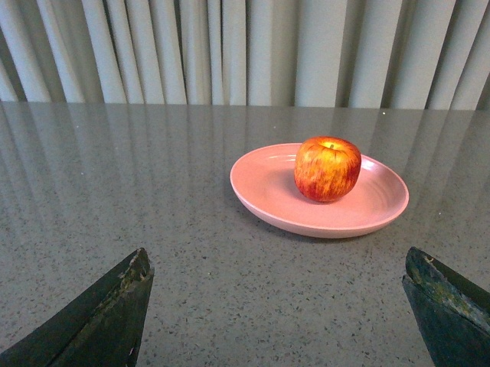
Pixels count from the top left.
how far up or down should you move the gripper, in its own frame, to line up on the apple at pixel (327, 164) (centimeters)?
Shift 6.1 centimeters down.
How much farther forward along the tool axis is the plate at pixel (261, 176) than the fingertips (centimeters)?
Estimated 26.1 centimeters.
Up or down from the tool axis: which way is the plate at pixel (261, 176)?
Move down.
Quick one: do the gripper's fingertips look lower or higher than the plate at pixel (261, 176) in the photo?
The gripper's fingertips are lower in the photo.
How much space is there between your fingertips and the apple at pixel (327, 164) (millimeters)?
Roughly 215 millimeters.
